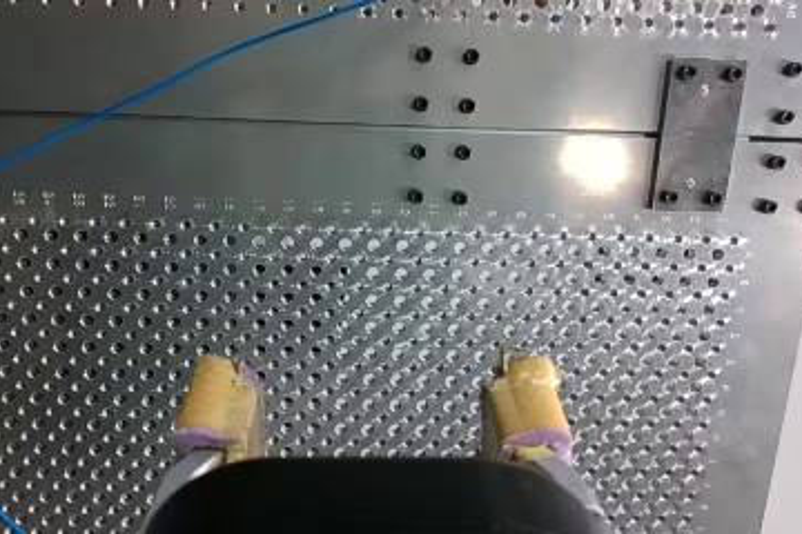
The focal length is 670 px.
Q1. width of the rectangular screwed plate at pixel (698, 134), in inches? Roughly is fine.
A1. 2 inches

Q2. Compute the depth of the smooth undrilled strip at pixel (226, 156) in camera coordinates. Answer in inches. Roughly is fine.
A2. 17 inches

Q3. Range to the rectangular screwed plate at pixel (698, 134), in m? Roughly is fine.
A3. 0.44 metres

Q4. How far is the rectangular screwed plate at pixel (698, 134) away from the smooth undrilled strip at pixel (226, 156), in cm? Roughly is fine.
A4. 31 centimetres

